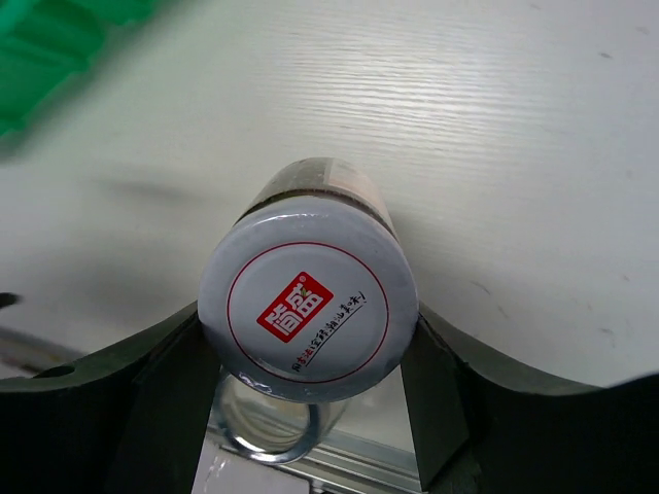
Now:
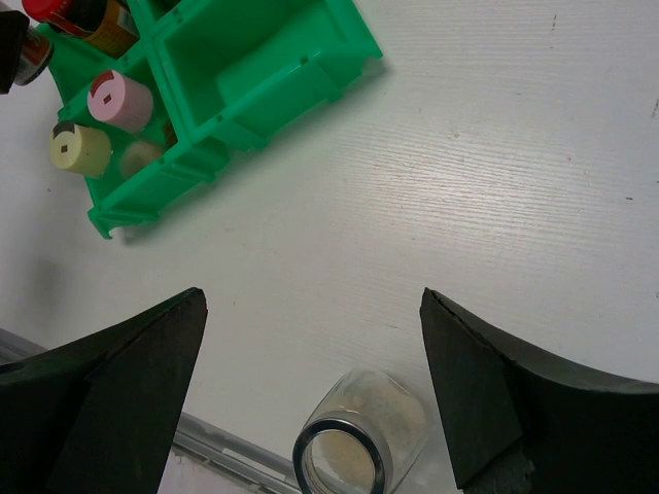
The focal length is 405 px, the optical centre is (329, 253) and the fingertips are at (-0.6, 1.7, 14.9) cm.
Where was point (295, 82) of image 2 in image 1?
out of view
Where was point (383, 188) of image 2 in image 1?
[305, 64]
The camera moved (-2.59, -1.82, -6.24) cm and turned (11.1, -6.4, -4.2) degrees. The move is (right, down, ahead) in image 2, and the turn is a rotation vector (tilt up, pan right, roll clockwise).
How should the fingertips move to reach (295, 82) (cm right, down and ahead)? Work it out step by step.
Match in image 1: out of view, so can't triangulate
Depth ≈ 34.3 cm
Right of the camera = (x - centre x) × depth / focal length = (295 - 329) × 34.3 / 405 = -2.9 cm
Down from the camera = (y - centre y) × depth / focal length = (82 - 253) × 34.3 / 405 = -14.5 cm
From the fingertips = (right, down, depth) - fingertips = (-2.9, -14.5, 34.3) - (-0.6, 1.7, 14.9) = (-2.3, -16.2, 19.4) cm
Between the fingers? no
